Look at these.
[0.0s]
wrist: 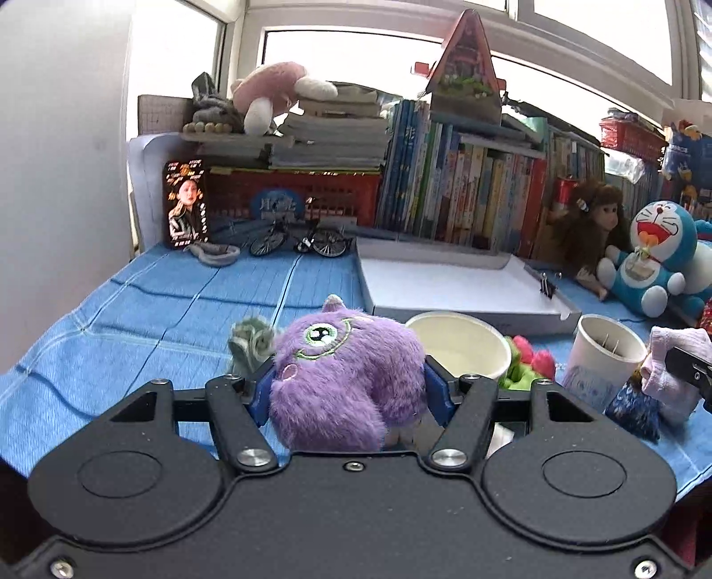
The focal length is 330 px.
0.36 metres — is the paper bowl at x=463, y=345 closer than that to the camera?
Yes

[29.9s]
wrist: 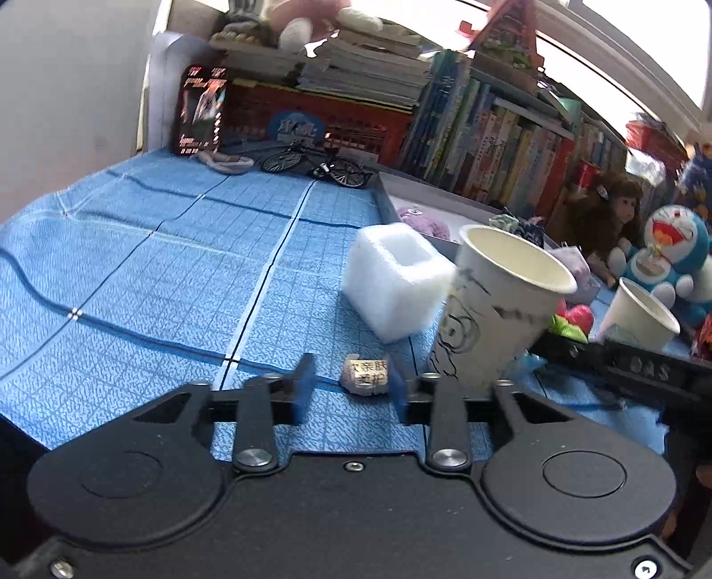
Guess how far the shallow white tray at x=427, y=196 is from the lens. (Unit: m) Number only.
0.515

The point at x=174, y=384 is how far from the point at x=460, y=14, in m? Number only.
0.908

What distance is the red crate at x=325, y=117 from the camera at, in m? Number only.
0.531

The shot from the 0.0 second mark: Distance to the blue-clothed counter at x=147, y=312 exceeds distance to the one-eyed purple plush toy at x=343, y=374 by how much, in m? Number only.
0.218

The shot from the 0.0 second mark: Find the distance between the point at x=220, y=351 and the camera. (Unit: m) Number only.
0.302

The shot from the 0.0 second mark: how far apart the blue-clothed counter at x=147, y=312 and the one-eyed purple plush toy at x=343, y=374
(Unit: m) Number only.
0.324

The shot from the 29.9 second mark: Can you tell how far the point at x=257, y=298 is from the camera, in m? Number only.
0.220

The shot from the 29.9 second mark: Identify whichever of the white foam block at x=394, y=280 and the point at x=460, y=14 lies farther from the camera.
point at x=460, y=14

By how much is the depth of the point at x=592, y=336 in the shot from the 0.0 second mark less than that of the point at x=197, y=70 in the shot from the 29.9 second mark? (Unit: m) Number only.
0.173

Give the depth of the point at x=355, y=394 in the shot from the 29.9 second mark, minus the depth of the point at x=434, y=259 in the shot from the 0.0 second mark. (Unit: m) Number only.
-0.394

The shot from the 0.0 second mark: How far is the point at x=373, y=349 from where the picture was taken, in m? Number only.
0.128

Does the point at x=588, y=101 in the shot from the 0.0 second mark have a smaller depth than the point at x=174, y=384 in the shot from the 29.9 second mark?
No

